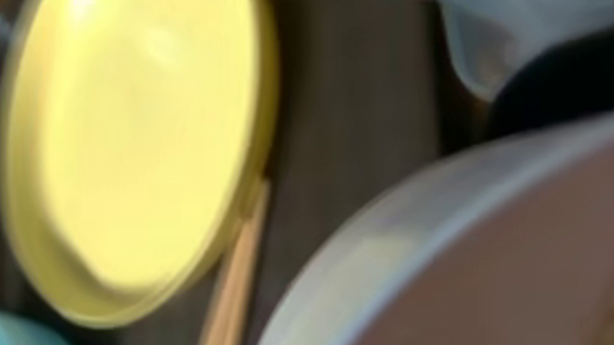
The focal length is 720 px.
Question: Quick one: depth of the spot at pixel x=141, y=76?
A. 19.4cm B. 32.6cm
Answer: B

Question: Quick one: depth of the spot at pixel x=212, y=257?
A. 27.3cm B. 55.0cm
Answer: A

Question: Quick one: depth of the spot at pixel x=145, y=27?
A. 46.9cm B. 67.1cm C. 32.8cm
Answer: C

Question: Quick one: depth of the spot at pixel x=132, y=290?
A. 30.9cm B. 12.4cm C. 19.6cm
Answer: A

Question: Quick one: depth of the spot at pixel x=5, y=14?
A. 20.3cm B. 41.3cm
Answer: B

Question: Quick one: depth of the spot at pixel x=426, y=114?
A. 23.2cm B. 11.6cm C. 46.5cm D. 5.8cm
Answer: A

